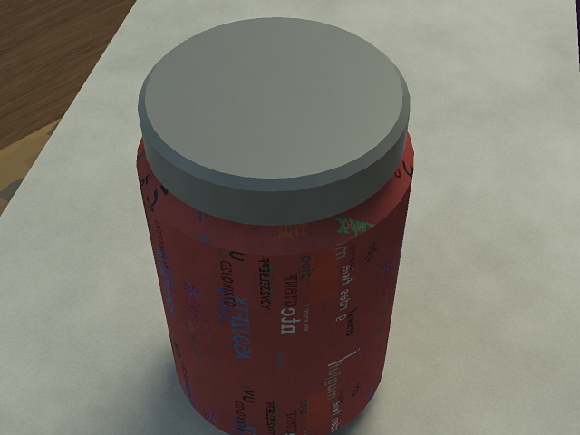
1. checking depth order, the jar at x=276, y=218 or the spot at pixel x=481, y=338 nearer the camera?
The jar at x=276, y=218.
2. which is nearer, the spot at pixel x=253, y=397 or the spot at pixel x=364, y=208
The spot at pixel x=364, y=208.
3. Need the farther of the spot at pixel x=425, y=326 and the spot at pixel x=406, y=24 from the camera.
The spot at pixel x=406, y=24.
4. depth from camera for the spot at pixel x=394, y=360
Approx. 282 millimetres.
